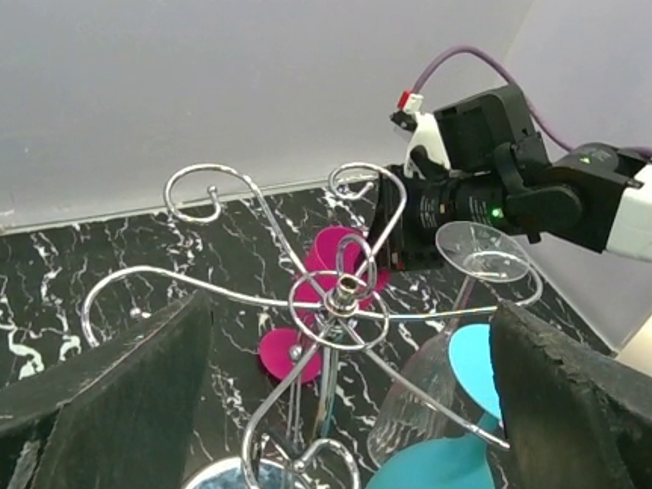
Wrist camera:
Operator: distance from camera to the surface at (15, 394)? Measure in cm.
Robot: Approximately 9.0 centimetres.
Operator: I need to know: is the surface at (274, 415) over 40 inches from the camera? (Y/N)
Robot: N.
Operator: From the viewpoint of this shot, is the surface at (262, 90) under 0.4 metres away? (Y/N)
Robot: N.
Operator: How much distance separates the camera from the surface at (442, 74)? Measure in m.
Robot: Approximately 0.948 metres.
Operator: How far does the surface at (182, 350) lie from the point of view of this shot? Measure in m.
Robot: Approximately 0.130 metres.
